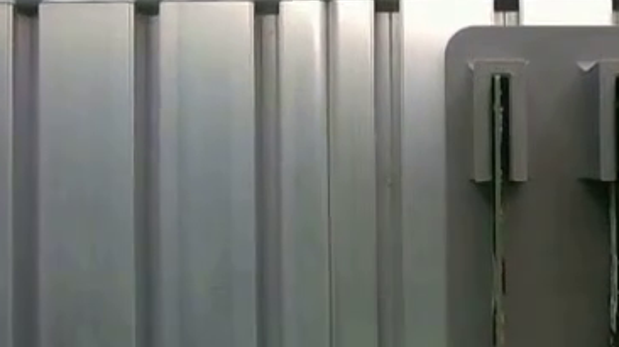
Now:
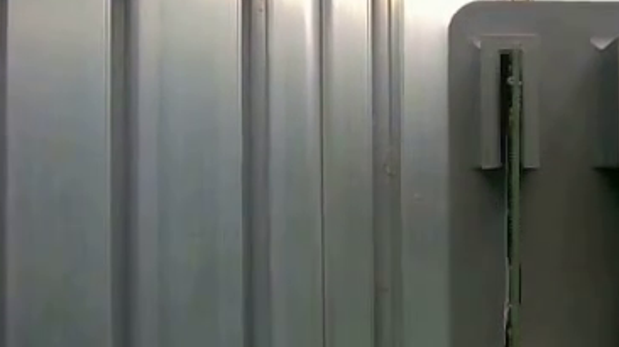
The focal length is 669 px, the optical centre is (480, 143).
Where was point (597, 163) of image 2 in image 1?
[581, 174]
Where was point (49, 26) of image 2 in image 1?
[77, 49]
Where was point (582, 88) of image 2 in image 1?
[568, 106]
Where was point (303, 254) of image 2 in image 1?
[312, 259]
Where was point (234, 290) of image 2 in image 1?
[248, 292]
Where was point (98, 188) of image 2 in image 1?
[123, 199]
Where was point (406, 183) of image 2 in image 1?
[406, 193]
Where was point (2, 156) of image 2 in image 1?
[34, 169]
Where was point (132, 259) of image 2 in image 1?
[154, 264]
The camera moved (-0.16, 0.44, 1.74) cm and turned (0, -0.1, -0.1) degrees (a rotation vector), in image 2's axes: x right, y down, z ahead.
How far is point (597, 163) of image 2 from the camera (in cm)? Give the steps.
In image 1: (581, 174)
Lens distortion: small
With the camera's turn undone = (581, 174) rotated by (0, 0.1, 0.1) degrees = (582, 174)
Disparity in x = 582 - 597 = -15 px
Pixels from centre = 582 - 480 = 102 px
Depth = (focal length * move right - pixels from centre * move ahead) / disparity = (669 * (-0.16) - 102 * 1.74) / (-15) = (-107.04 - 177.48) / (-15) = -284.52 / (-15) = 19.0 cm
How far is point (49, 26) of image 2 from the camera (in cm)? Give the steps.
In image 1: (77, 49)
Lens distortion: small
With the camera's turn undone = (77, 49) rotated by (0, 0.1, 0.1) degrees = (79, 48)
Disparity in x = 79 - 49 = 30 px
Pixels from centre = 79 - 480 = -401 px
Depth = (focal length * move right - pixels from centre * move ahead) / disparity = (669 * (-0.16) - (-401) * 1.74) / 30 = (-107.04 - (-697.74)) / 30 = 590.7 / 30 = 19.7 cm
